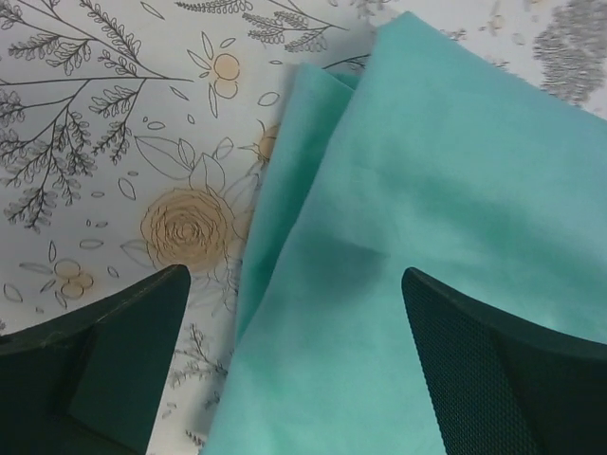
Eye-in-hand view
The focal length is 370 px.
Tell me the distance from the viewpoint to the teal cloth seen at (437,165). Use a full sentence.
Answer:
The camera is separated from the teal cloth seen at (437,165) by 0.16 m.
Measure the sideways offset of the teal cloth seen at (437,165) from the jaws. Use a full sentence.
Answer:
For the fingers to line up with the teal cloth seen at (437,165), the hand should shift 0.06 m to the right.
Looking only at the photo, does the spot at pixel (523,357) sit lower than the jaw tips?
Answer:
Yes.
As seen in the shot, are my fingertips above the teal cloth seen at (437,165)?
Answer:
No.
